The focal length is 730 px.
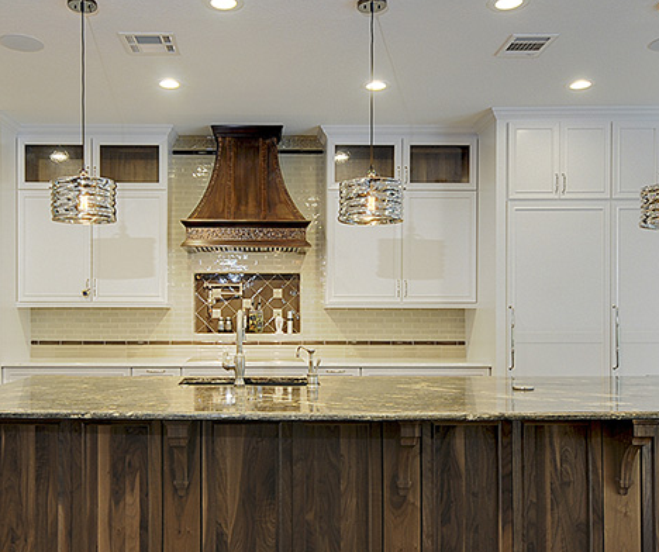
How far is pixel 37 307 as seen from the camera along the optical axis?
5.86m

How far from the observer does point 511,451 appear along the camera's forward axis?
9.90ft

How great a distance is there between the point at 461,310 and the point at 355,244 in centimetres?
113

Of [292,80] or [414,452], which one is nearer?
[414,452]

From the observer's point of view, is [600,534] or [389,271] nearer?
[600,534]

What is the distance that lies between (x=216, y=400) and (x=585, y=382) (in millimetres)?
1905

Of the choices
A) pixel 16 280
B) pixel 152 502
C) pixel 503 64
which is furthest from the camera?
pixel 16 280

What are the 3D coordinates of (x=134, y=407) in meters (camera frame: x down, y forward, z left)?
(0.51, 2.82, 0.76)

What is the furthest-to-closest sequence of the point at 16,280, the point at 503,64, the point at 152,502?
the point at 16,280 > the point at 503,64 > the point at 152,502

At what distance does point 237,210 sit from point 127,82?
1276 millimetres

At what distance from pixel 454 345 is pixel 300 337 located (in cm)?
128

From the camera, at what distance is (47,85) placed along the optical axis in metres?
4.71

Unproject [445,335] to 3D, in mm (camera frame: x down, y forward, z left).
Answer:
(503, 6136, -968)

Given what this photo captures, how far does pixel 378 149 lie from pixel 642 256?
2118 millimetres

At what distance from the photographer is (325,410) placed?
279 cm

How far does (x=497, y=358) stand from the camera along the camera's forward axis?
5.30 metres

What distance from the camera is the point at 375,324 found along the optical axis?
6.13 meters

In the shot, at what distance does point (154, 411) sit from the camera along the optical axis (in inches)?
108

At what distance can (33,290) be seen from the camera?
18.5 feet

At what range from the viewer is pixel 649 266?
541 cm

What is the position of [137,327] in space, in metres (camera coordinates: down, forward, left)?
(0.43, 6.06, 1.60)

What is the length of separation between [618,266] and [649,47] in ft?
5.76

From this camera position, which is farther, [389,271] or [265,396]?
[389,271]
